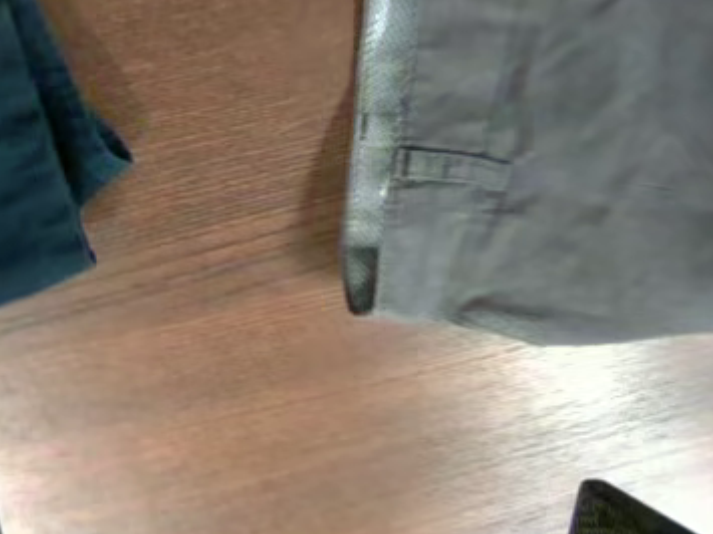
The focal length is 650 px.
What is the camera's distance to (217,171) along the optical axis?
24.7 centimetres

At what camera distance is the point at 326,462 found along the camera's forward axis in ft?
1.033

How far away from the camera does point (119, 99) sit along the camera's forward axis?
0.227 meters

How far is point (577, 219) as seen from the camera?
0.851 feet

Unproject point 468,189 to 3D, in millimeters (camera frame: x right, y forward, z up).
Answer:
(41, 249, 29)

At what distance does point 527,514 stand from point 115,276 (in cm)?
25.8

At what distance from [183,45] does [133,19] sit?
0.019 meters

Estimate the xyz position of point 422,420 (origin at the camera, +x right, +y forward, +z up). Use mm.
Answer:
(31, 319, -75)

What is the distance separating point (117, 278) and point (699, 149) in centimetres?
22.9

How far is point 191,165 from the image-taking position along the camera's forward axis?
24.3 centimetres

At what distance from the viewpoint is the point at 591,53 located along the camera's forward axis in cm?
24.0

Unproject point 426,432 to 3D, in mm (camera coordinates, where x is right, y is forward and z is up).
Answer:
(34, 323, -81)

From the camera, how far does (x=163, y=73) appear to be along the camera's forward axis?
22.8 cm

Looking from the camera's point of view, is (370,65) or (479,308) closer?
(370,65)

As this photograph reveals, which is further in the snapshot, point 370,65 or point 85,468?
point 85,468

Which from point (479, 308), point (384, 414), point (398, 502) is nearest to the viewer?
point (479, 308)

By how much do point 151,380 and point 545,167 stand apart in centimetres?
18.1

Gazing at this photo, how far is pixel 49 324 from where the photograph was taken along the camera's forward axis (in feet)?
0.825

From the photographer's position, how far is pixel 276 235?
0.263 metres

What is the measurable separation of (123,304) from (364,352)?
108 millimetres

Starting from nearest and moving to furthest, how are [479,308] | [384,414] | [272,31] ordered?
1. [272,31]
2. [479,308]
3. [384,414]

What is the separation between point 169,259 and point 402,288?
0.092 meters
